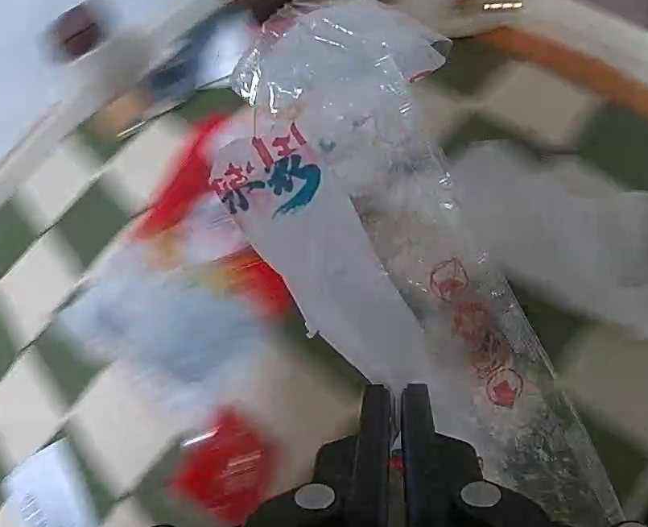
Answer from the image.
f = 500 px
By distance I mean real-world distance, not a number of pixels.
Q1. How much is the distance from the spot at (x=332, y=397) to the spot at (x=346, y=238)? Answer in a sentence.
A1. The segment joining the spot at (x=332, y=397) and the spot at (x=346, y=238) has a length of 18.7 centimeters.

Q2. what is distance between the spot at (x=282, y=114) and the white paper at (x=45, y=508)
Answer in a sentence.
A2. The vector from the spot at (x=282, y=114) to the white paper at (x=45, y=508) has a length of 34.0 centimeters.

